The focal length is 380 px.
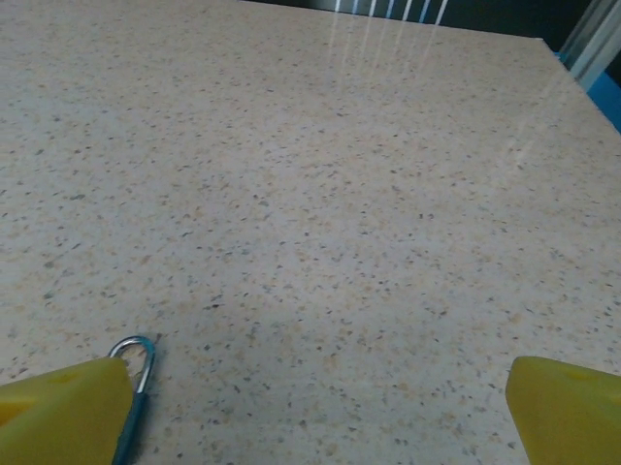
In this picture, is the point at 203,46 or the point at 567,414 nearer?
the point at 567,414

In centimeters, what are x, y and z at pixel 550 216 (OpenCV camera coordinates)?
(15.6, -1.3, 24.7)

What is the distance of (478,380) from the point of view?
0.17 meters

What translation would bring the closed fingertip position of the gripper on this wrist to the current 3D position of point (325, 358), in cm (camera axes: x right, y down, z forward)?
(0.5, 2.0, 7.7)

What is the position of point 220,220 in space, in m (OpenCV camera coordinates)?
(-0.050, -0.009, 0.210)

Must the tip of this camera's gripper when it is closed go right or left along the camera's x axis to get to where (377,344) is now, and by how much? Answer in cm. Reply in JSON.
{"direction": "right", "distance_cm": 2.9}

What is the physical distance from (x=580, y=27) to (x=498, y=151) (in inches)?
10.21

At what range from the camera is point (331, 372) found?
0.17 m

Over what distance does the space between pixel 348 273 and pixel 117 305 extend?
0.11 metres

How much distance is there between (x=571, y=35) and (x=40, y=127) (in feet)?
1.71

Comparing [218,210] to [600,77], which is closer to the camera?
[218,210]

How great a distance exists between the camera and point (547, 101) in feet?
1.12

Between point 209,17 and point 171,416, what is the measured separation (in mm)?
349

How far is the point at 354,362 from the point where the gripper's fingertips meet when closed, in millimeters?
83

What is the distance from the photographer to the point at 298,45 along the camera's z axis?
0.34 metres

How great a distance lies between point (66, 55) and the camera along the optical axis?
288 millimetres

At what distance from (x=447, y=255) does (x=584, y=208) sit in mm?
119

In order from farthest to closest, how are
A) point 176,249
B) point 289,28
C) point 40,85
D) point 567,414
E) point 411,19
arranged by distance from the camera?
point 411,19, point 289,28, point 40,85, point 176,249, point 567,414

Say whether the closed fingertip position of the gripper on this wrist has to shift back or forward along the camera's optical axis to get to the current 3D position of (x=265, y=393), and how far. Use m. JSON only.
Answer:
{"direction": "forward", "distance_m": 0.064}

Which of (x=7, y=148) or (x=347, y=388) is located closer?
(x=347, y=388)

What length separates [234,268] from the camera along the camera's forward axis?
19.2cm

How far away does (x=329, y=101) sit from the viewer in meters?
0.29

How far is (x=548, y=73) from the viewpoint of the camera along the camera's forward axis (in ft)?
1.24

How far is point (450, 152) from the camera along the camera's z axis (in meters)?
0.27

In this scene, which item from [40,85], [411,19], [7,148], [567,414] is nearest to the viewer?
[567,414]

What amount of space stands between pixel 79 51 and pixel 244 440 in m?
0.31

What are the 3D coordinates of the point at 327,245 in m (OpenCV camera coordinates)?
(0.008, 0.005, 0.209)
